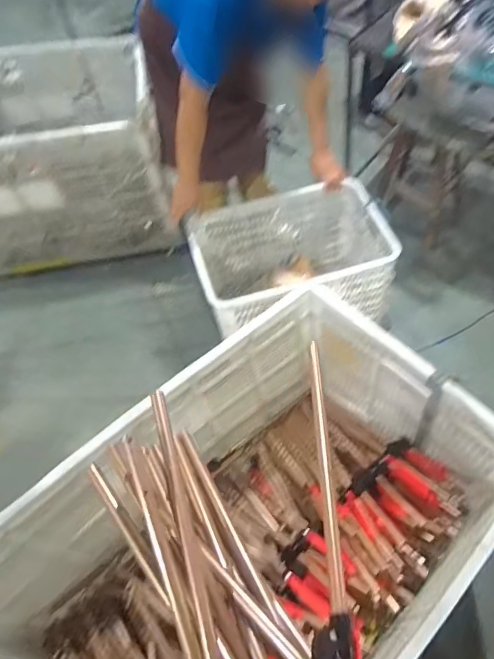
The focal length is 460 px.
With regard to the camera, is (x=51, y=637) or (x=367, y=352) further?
(x=51, y=637)

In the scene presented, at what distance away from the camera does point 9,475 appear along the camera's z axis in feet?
6.526

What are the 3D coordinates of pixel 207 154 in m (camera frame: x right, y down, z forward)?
(-0.125, -0.641, 1.803)

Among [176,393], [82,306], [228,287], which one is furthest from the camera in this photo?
[82,306]

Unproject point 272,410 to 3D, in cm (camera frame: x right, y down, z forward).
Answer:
(9.4, 26.9, 149.5)

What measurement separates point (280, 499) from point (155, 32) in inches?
59.65

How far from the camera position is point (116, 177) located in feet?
6.732

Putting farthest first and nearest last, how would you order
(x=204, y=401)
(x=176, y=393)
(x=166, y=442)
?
(x=204, y=401) → (x=176, y=393) → (x=166, y=442)

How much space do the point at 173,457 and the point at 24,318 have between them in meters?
2.005

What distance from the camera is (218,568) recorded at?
1.639 ft

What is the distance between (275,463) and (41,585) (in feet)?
2.091

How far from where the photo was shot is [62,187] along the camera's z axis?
2.069 m

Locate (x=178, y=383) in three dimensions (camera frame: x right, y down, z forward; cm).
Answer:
(-14.0, 12.3, 105.1)

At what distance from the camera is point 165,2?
58.40 inches

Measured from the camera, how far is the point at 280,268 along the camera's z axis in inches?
75.42

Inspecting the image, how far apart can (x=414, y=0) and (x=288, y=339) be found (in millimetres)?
1434

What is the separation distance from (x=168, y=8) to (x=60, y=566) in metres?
1.569

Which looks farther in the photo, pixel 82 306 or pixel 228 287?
pixel 82 306

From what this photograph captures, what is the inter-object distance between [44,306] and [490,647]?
2223 millimetres

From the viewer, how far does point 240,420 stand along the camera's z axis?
1410 mm

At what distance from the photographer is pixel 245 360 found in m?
1.195

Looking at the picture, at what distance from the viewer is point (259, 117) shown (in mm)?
1806
